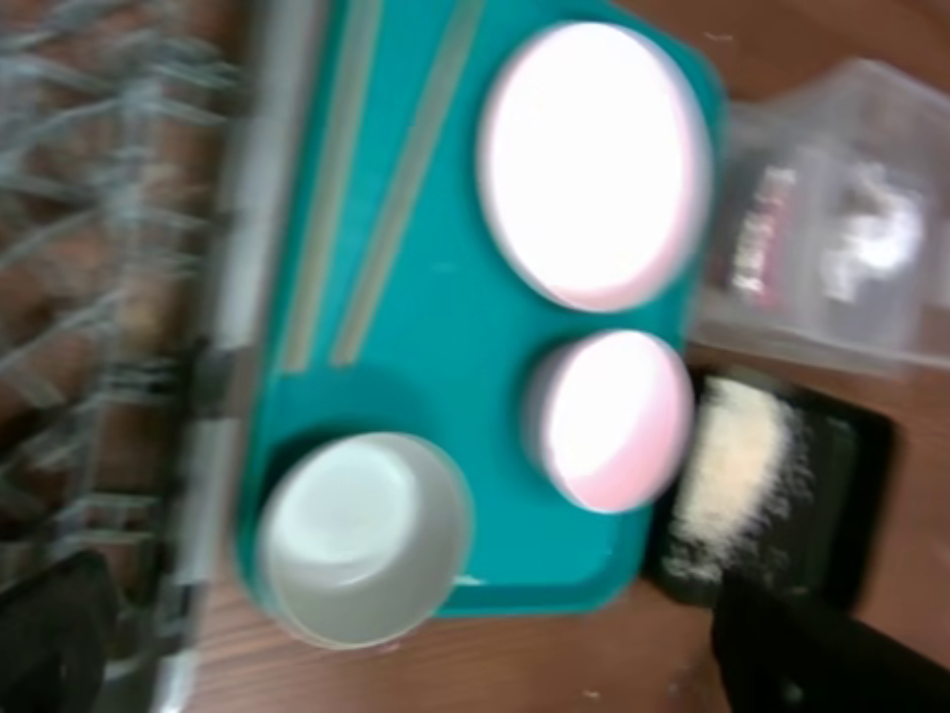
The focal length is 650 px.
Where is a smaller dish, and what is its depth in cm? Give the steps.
Location: (365, 535)
Edge pixels: (359, 436), (371, 644)
Apparent size = sqrt((371 - 359)^2 + (644 - 436)^2) = 208 px
Actual size: about 11.5 cm
Distance from the camera = focal length * actual size / apparent size = 650 * 11.5 / 208 = 35.9 cm
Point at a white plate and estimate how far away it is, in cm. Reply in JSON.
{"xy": [594, 141], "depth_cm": 43.6}
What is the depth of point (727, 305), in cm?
48.0
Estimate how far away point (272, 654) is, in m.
0.381
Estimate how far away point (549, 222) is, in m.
0.426
